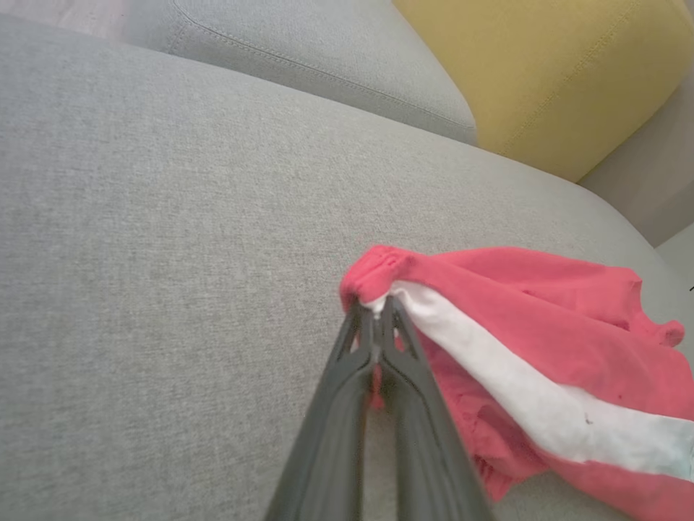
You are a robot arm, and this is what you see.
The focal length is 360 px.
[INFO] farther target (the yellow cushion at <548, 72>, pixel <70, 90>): The yellow cushion at <548, 72>.
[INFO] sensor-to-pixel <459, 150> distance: 383 mm.
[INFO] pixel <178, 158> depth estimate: 199 mm.
